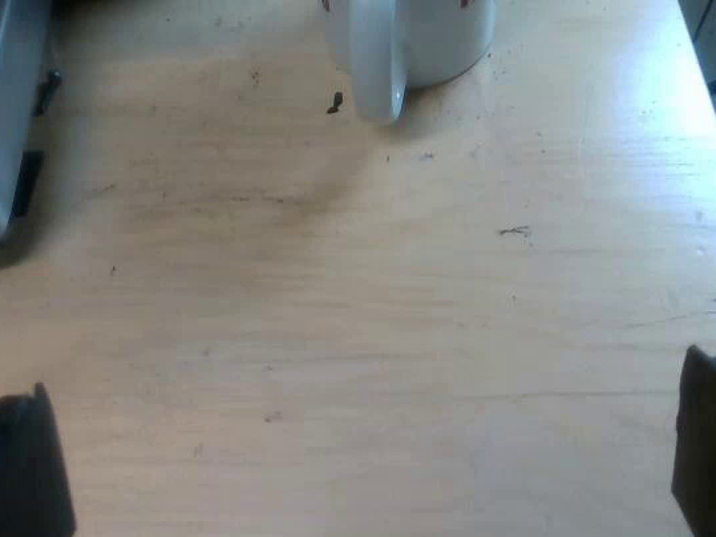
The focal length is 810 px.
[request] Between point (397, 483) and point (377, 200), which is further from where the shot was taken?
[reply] Point (377, 200)
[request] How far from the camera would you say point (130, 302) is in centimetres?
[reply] 32.6 cm
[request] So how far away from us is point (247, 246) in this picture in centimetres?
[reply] 33.5 cm
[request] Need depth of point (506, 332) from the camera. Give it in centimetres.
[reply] 30.2 cm
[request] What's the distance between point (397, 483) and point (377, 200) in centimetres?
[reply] 12.0 cm
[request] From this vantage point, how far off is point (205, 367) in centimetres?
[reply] 30.8 cm
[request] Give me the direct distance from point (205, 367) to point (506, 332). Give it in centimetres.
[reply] 11.4 cm
